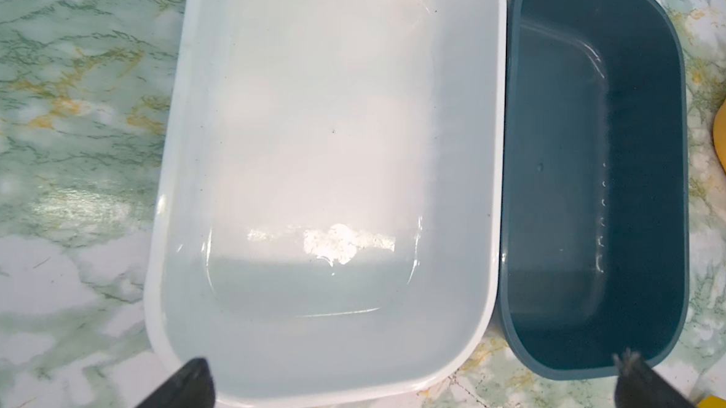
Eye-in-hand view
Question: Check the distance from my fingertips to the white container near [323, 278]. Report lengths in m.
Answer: 0.161

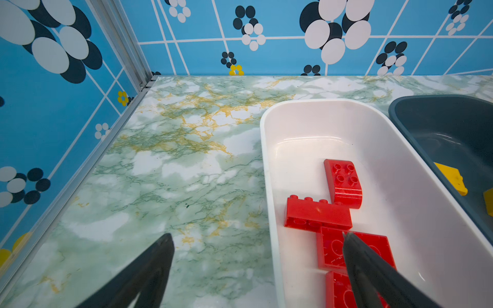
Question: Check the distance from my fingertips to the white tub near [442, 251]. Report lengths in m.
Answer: 0.184

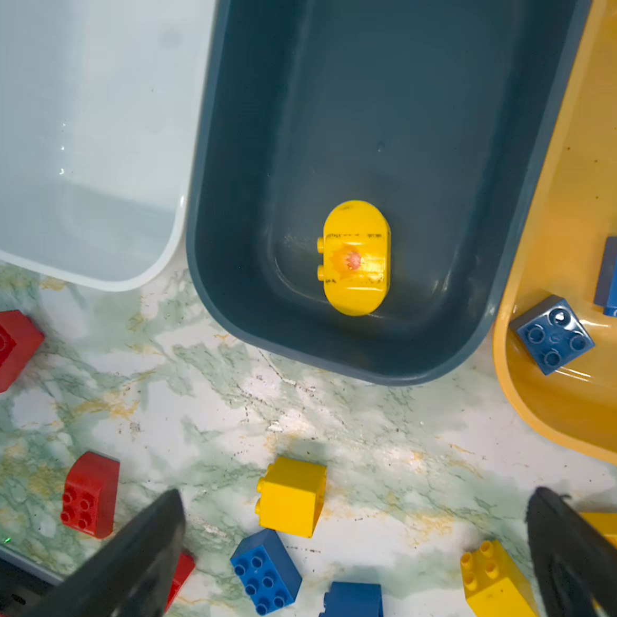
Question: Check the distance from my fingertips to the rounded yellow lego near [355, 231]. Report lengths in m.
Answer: 0.145

